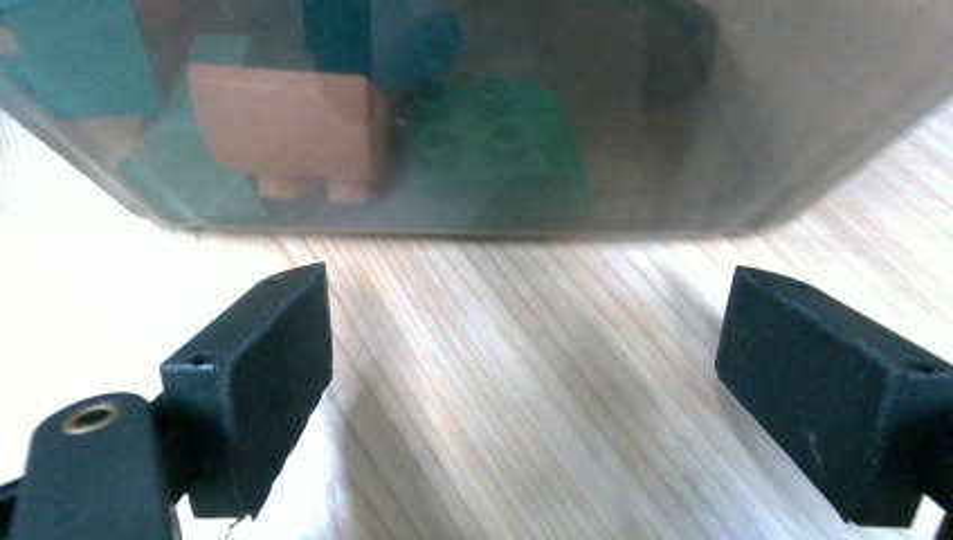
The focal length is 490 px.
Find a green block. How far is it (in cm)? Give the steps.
Position in the image: (495, 163)
Edge pixels: (408, 158), (574, 143)
Size in the image = sqrt((574 - 408)^2 + (158 - 143)^2) = 167 px
Physical size: about 3.3 cm
Depth = focal length * physical size / size in the image = 490 * 3.3 / 167 = 9.7 cm
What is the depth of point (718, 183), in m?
0.11
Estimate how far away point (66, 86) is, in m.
0.08
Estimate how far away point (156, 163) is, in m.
0.10
